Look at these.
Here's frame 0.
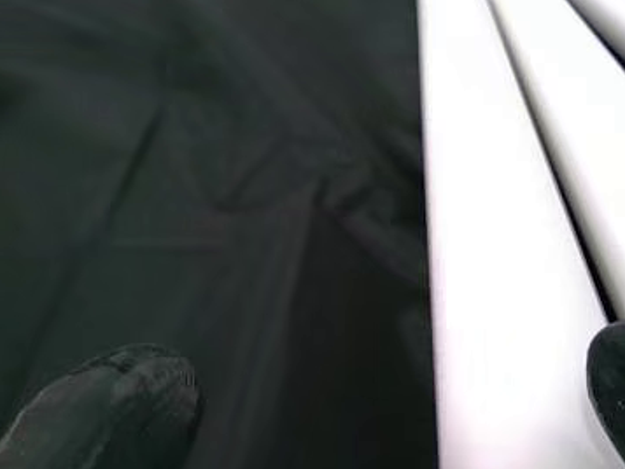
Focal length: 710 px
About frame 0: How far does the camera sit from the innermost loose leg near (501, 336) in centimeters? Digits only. 12.5
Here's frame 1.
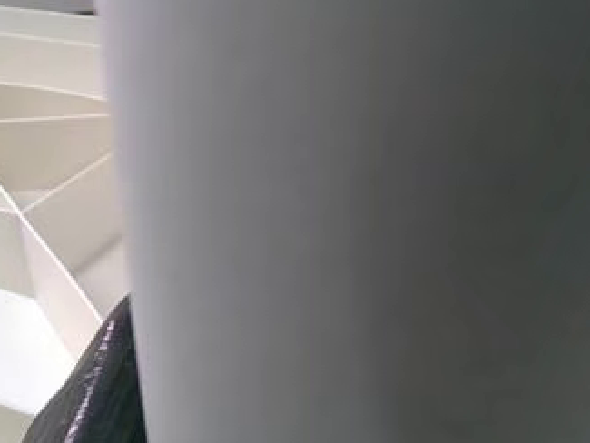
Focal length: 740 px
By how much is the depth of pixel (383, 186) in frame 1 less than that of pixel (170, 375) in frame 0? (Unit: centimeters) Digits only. 4.2
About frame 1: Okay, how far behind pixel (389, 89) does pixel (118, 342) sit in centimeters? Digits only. 2.8
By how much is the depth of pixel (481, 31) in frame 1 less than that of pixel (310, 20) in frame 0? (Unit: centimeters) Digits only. 31.0
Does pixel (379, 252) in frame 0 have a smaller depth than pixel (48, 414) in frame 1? no
